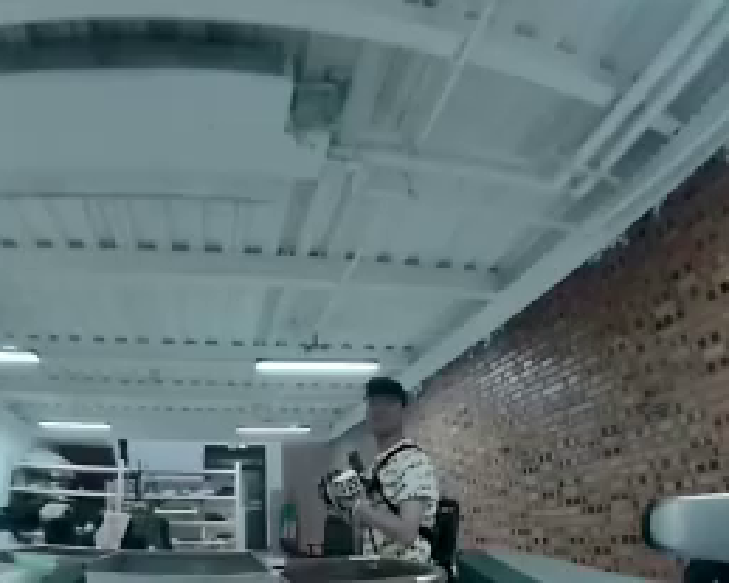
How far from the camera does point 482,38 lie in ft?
5.570

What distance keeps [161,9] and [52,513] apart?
608.8cm

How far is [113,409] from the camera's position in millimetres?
4578

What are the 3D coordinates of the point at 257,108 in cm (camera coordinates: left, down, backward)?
(39.6, -72.8, -159.3)

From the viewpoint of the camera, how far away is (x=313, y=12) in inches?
57.50

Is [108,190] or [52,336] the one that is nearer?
[108,190]

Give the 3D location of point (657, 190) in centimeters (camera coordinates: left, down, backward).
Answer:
(-164.7, -59.5, -224.7)

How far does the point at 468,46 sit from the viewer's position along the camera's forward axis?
162.6 cm

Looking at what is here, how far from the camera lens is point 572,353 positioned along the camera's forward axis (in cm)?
278.7

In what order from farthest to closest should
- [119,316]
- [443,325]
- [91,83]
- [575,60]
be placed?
[443,325] → [119,316] → [575,60] → [91,83]

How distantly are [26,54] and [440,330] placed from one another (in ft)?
14.062

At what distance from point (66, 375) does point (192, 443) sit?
183.1cm

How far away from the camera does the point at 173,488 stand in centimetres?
459.9

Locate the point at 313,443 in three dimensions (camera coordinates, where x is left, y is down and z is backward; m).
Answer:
(0.680, 2.153, -5.739)

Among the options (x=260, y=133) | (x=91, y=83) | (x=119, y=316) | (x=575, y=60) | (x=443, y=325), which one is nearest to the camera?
(x=91, y=83)

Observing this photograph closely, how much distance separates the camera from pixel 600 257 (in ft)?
8.730

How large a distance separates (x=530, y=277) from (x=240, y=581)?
312.2cm

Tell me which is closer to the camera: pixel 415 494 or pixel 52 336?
pixel 415 494

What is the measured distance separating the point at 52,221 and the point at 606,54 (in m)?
3.296

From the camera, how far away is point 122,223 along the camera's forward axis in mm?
2499

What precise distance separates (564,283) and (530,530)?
5.875ft

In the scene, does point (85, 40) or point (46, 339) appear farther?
point (46, 339)

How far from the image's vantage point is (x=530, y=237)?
3.350 m
